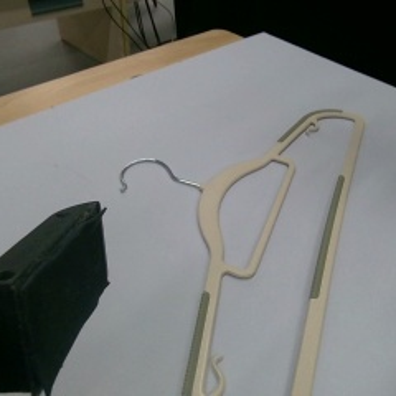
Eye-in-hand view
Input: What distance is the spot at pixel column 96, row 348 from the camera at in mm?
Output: 229 mm
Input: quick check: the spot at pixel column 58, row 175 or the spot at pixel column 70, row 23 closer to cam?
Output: the spot at pixel column 58, row 175
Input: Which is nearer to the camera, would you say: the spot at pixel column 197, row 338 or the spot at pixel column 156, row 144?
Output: the spot at pixel column 197, row 338
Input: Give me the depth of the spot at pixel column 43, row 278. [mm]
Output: 68 mm
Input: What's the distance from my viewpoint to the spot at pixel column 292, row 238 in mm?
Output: 298 mm
